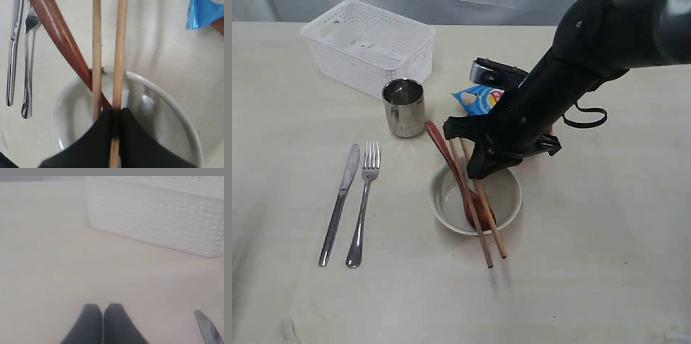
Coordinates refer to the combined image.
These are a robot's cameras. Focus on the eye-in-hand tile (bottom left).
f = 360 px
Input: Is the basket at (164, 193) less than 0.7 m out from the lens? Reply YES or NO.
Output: YES
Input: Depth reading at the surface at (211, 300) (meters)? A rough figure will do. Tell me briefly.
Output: Somewhere near 0.41 m.
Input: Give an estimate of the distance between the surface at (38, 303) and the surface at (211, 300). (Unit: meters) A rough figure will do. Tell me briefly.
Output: Around 0.20 m, point to point.
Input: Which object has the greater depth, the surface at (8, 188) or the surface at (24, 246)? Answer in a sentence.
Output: The surface at (8, 188) is more distant.
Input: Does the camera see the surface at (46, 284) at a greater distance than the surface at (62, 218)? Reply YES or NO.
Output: NO
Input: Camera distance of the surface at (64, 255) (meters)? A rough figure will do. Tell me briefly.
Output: Somewhere near 0.48 m.
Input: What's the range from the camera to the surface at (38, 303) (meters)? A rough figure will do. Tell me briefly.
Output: 0.40 m.
